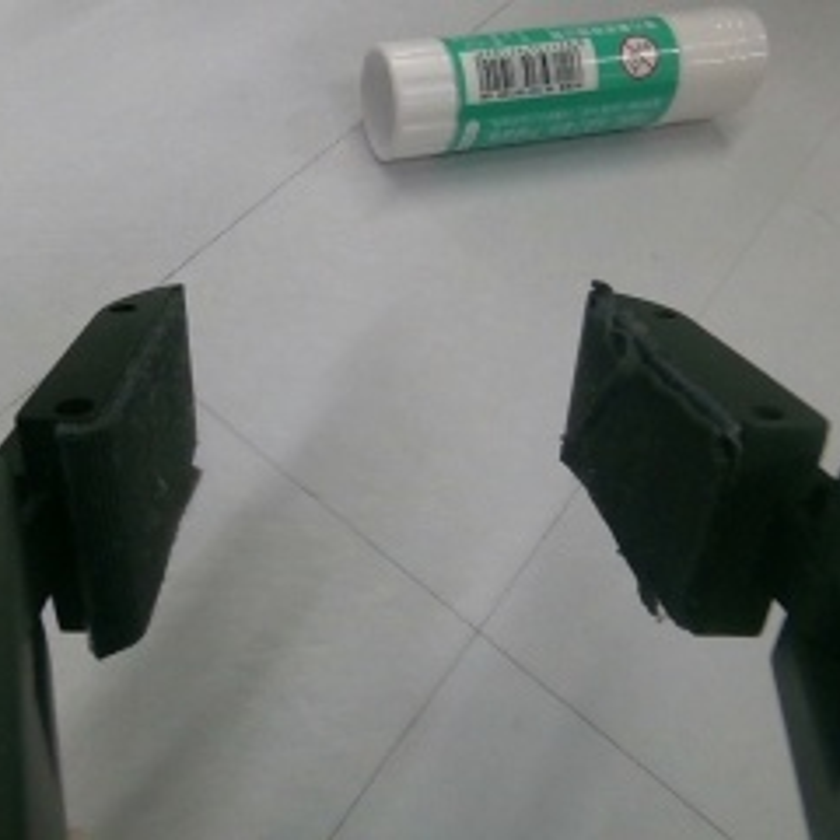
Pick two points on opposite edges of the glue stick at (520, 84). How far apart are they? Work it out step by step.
True size ~ 9.7 cm
Endpoints: (365, 104), (765, 54)
Apparent size = sqrt((765 - 365)**2 + (104 - 54)**2) = 403 px
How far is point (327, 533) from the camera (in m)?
0.138
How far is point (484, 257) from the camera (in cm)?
17.2
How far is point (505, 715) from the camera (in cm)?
12.7
